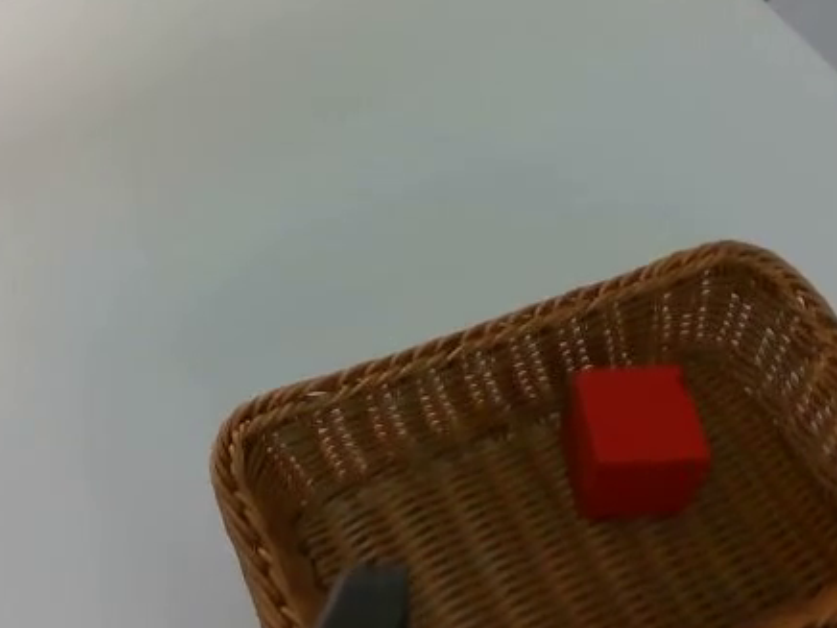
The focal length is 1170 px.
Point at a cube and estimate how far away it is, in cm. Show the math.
Location: (634, 440)
Endpoints: (634, 367), (639, 515)
Apparent size = √((639 - 634)² + (515 - 367)²) = 148 px
Physical size ≈ 6.7 cm
Depth = focal length × physical size / apparent size = 1170 × 6.7 / 148 = 53.0 cm
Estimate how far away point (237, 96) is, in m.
0.693
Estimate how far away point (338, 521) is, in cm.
52.5
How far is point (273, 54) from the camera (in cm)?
71.6
